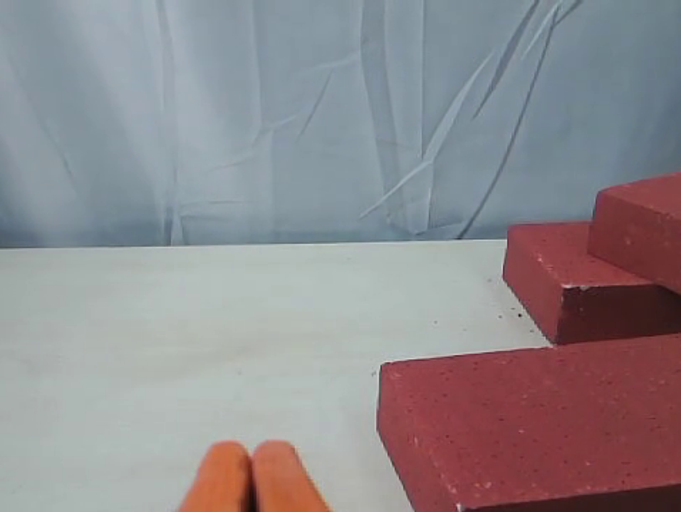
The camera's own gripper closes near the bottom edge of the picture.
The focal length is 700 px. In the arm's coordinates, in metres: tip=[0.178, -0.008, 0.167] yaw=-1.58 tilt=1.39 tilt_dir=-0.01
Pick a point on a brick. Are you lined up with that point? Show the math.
Brick: at (547, 462)
Going straight down, the gripper lands: below the picture
Offset right in the picture ≈ 0.141 m
Offset up in the picture ≈ 0.159 m
Picture right, in the arm's axes = (cos(yaw), sin(yaw)) = (cos(-1.58), sin(-1.58)) = (-0.009, -1.000)
Picture up, in the arm's axes = (-sin(yaw), cos(yaw)) = (1.000, -0.009)
Move = offset right · picture right + offset up · picture up = 0.141 · (-0.009, -1.000) + 0.159 · (1.000, -0.009) = (0.158, -0.142) m
Target = tip + move = (0.178, -0.008) + (0.158, -0.142) = (0.336, -0.150) m
Length of the move = √(0.158² + (-0.142)²) = 0.212 m
Lined up (within 0.02 m)? 0.212 ≥ 0.02, so no
